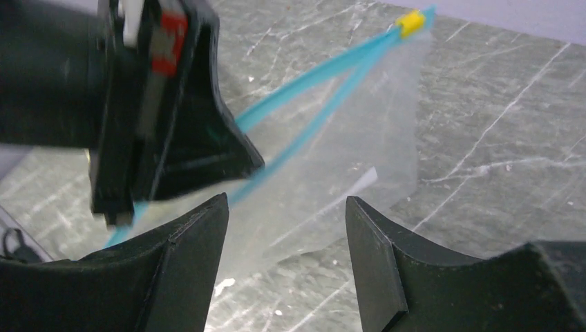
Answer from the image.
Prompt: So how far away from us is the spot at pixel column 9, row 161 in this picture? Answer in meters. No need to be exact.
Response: roughly 0.58 m

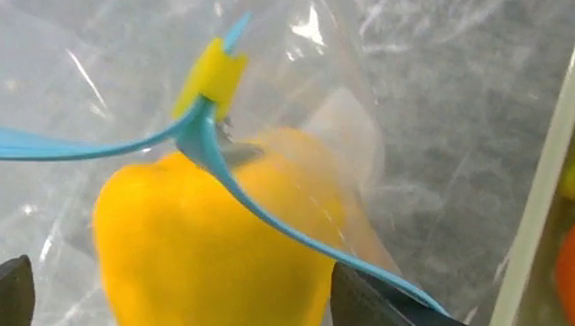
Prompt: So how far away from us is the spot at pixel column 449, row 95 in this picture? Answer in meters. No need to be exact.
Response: roughly 0.28 m

